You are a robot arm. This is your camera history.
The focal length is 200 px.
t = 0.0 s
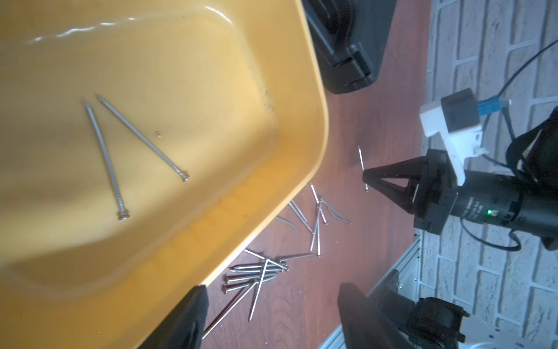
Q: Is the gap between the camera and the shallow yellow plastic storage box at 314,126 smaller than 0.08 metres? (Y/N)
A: N
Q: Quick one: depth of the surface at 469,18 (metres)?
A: 0.481 metres
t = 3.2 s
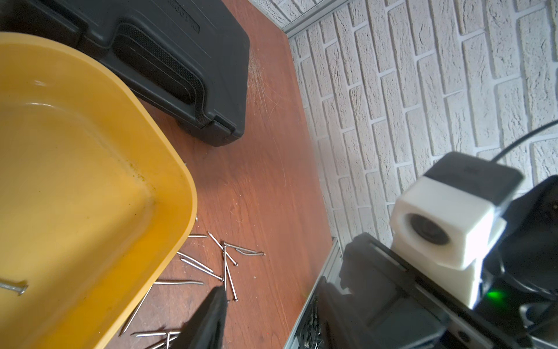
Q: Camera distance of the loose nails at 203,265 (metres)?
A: 0.261 metres
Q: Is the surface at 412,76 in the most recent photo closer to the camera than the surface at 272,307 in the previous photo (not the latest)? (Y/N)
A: N
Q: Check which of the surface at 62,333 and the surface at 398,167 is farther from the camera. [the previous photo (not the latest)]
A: The surface at 398,167
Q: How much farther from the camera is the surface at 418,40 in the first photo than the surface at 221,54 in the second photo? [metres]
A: 0.205 metres
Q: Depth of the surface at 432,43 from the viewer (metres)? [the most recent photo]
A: 0.507 metres
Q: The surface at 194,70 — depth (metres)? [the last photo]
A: 0.221 metres
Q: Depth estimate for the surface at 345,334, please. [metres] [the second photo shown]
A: 0.063 metres
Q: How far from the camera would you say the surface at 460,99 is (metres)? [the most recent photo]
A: 0.502 metres
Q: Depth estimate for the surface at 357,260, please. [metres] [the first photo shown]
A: 0.380 metres
